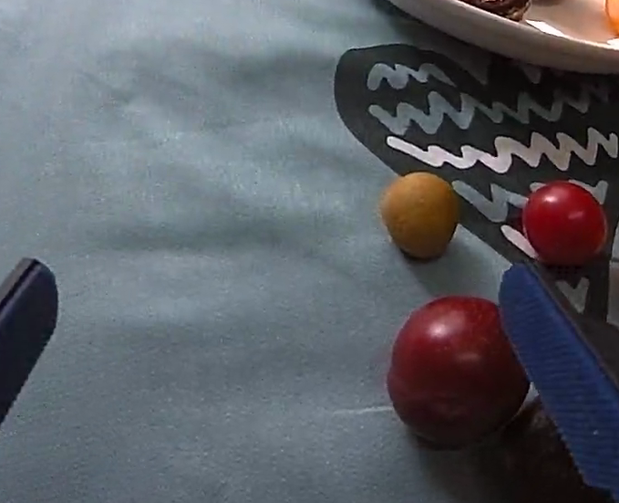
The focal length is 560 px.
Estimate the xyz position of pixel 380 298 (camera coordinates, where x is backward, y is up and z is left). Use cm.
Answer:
(-17.6, -1.5, -2.2)

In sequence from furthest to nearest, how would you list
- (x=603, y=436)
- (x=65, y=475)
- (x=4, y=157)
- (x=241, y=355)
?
(x=4, y=157) > (x=241, y=355) > (x=65, y=475) > (x=603, y=436)

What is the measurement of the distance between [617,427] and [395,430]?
86mm

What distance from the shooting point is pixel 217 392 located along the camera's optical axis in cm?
15.5

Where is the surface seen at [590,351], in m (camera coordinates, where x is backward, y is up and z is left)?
(-0.087, -0.019, -0.047)

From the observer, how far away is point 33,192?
0.602 feet

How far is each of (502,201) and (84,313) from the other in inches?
5.92

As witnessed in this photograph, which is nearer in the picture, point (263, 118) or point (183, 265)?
point (183, 265)

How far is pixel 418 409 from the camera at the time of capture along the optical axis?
0.14 metres

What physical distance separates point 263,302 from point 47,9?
0.611 ft

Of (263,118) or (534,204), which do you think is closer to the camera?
(534,204)

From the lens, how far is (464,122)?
224 millimetres

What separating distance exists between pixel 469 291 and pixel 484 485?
0.06 metres

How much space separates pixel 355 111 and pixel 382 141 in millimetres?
19

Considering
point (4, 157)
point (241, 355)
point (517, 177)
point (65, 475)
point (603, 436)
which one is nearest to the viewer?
point (603, 436)

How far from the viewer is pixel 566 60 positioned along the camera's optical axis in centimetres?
21.6

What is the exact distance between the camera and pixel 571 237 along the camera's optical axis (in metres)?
0.17

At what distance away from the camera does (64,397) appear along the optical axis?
148 millimetres

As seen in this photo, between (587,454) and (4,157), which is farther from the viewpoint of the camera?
(4,157)

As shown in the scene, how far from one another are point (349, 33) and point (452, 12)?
0.175 ft

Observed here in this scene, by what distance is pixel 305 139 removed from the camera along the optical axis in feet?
0.70

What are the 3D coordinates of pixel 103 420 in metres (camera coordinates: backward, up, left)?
(-0.146, -0.050, 0.056)

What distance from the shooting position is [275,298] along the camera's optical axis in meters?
0.17
